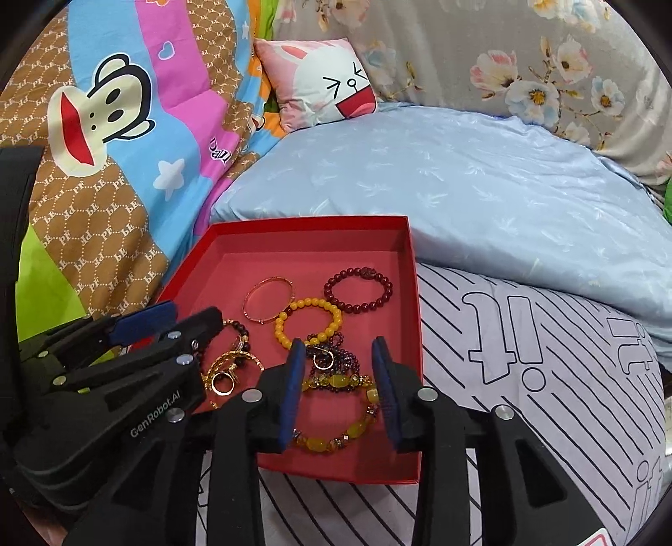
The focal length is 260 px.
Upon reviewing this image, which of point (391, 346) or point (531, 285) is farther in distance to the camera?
point (531, 285)

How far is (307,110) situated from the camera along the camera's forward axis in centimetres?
61.9

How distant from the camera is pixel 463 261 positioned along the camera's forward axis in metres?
0.259

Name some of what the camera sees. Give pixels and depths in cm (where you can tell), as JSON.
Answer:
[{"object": "dark red bead bracelet", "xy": [357, 290]}, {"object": "tangled amber bead bracelet", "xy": [336, 420]}, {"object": "yellow bead bracelet", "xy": [307, 324]}, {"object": "shallow red box", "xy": [414, 336]}, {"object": "striped lilac sheet", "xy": [525, 357], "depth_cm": 18.1}, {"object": "gold bangle", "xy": [267, 300]}]

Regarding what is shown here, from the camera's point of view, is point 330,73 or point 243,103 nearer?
point 243,103

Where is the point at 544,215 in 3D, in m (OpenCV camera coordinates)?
(0.292, -0.095, 0.272)

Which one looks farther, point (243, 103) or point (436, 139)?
point (436, 139)

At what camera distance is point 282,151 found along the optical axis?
508mm

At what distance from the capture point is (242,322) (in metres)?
0.249

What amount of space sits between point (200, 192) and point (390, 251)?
0.982ft

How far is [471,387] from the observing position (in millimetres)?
176

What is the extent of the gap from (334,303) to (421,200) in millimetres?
178

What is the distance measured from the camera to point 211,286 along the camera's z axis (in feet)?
0.953

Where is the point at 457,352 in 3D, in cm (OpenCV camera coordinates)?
(10.2, 5.9, 20.0)

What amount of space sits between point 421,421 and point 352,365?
0.414 feet

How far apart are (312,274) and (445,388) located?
0.178m

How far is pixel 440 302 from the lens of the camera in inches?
9.43

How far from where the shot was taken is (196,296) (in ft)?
0.907
